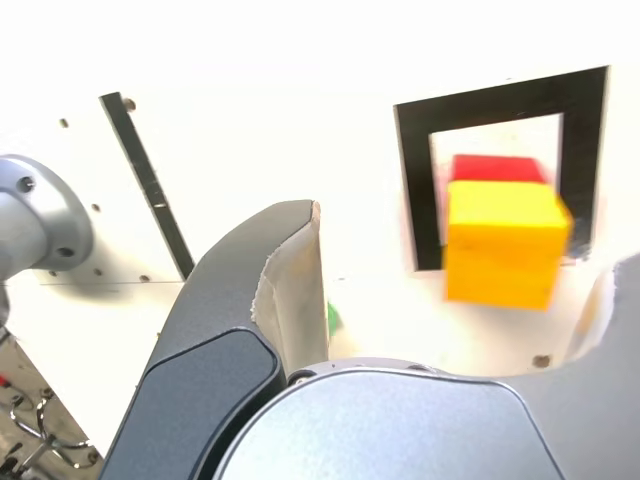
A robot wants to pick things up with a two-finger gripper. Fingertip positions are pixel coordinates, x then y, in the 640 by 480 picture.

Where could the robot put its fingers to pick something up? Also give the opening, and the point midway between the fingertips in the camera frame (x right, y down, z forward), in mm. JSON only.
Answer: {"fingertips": [[421, 227], [572, 235]], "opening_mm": 63, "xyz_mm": [79, -4, 174]}

